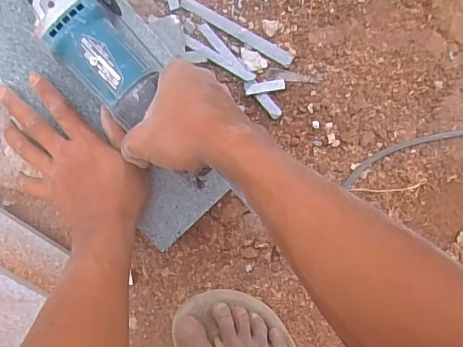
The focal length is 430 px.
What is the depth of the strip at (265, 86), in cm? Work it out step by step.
Edges: (245, 90), (285, 83)
True size ~ 4.7 cm
Size in pixels = sqrt((285 - 245)**2 + (90 - 83)**2) = 41 px
Depth = focal length * true size / size in pixels = 430 * 4.7 / 41 = 49.3 cm
